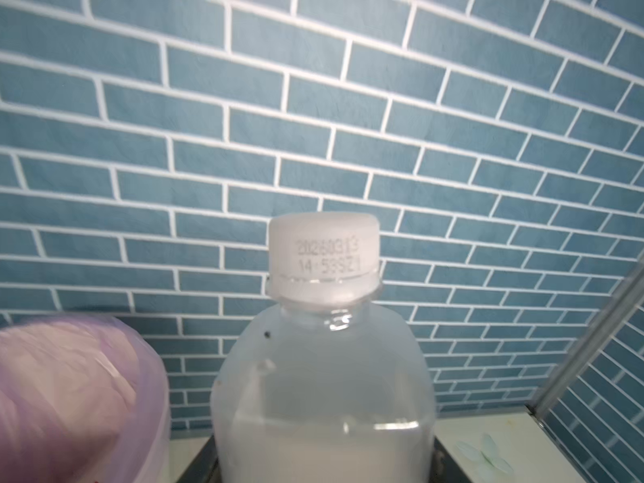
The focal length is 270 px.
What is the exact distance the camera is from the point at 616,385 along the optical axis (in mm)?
590

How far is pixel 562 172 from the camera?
438 mm

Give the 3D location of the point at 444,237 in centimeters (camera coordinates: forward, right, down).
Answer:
(44.6, 20.0, -0.3)

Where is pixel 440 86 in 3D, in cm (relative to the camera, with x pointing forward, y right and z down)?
(34.9, 14.5, -17.5)

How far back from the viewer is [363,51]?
319mm

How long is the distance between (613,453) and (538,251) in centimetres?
49.8

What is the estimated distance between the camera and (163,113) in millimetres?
306

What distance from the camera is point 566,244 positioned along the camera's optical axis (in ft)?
1.67

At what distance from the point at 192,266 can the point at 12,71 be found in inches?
9.60

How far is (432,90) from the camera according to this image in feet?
1.15

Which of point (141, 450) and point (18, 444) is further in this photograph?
point (18, 444)

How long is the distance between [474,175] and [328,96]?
0.792 ft

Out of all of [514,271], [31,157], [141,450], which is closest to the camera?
[141,450]

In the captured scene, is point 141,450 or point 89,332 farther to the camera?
point 89,332

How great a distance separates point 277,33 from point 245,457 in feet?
1.13

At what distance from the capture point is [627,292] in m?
0.58

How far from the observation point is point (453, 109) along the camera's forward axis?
14.32 inches

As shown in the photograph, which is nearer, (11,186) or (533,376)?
(11,186)

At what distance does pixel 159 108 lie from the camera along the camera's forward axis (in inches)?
11.97

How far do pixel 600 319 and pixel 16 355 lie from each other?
3.415ft

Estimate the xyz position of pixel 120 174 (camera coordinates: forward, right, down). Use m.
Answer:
(0.321, -0.235, -0.071)

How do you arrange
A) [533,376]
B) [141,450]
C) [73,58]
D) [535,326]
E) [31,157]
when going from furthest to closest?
[533,376] → [535,326] → [31,157] → [73,58] → [141,450]

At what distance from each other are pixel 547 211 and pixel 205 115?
0.54 meters
